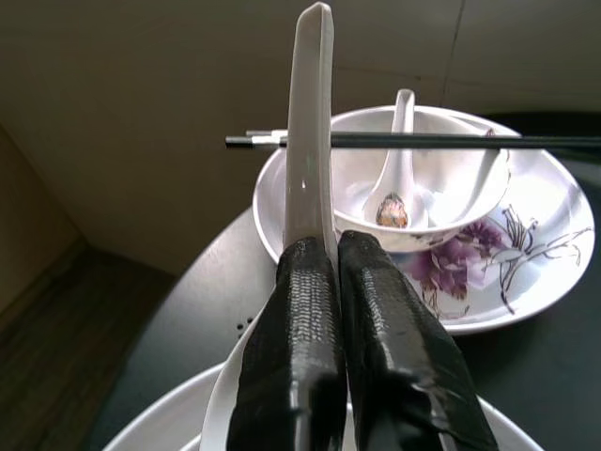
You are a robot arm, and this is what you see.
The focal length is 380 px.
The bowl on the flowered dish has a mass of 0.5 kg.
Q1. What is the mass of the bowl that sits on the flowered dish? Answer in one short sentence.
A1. The bowl has a mass of 0.5 kg.

Q2. Who is nearer to the camera, the bowl near [441, 202] or the point at [306, 286]?
A2. the point at [306, 286]

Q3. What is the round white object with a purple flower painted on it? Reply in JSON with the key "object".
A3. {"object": "plate"}

Q4. which one is more distant the point at [504, 260] or the point at [51, 417]
A4. the point at [51, 417]

Q5. Seen from the camera, which is farther off, the white spoon near [311, 121] or the point at [45, 295]?
A5. the point at [45, 295]

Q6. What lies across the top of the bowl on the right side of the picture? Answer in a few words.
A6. a pair of chopsticks

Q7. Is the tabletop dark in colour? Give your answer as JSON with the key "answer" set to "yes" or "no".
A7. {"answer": "yes"}

